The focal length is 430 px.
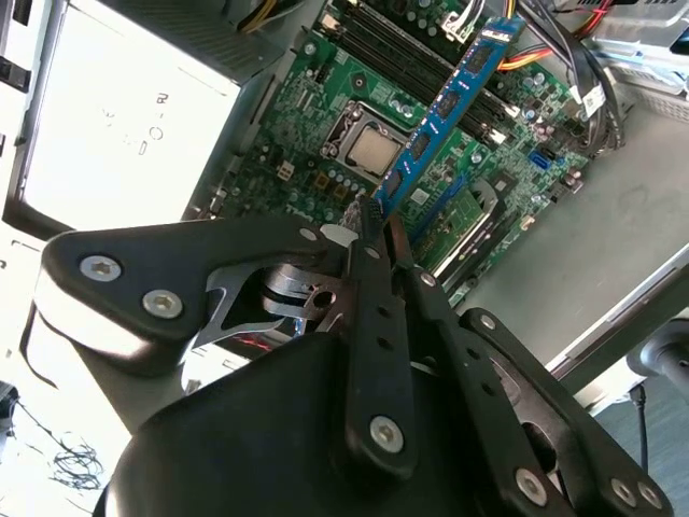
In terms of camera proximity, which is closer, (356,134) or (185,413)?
(185,413)

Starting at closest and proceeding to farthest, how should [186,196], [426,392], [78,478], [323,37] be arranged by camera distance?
[426,392] → [186,196] → [323,37] → [78,478]

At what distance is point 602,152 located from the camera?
32.9cm

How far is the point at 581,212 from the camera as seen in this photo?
13.14 inches

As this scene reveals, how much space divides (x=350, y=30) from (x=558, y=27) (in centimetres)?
13.4

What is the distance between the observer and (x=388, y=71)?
0.31 meters

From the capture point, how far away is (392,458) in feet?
0.21

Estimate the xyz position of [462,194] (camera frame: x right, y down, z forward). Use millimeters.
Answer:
(95, -48, 338)

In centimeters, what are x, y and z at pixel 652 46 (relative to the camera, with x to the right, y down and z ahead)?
(15.3, -10.3, 20.8)

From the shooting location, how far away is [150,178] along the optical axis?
215 mm

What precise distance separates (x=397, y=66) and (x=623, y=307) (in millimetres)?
218

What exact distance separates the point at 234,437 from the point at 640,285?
25.1cm

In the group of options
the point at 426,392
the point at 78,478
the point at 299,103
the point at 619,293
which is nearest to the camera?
the point at 426,392

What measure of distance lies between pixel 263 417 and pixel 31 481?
92.07 inches

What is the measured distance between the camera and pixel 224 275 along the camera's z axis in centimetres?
9.4

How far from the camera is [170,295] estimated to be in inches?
3.05

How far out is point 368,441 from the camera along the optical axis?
6.4 cm

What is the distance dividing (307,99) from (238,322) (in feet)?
0.86

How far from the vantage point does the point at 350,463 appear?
0.06 meters

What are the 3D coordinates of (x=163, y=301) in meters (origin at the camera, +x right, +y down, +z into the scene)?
(-0.032, 0.008, 0.076)

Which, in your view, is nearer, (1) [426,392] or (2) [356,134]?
(1) [426,392]

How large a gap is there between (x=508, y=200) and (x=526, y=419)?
296mm

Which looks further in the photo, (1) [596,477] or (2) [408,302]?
(2) [408,302]
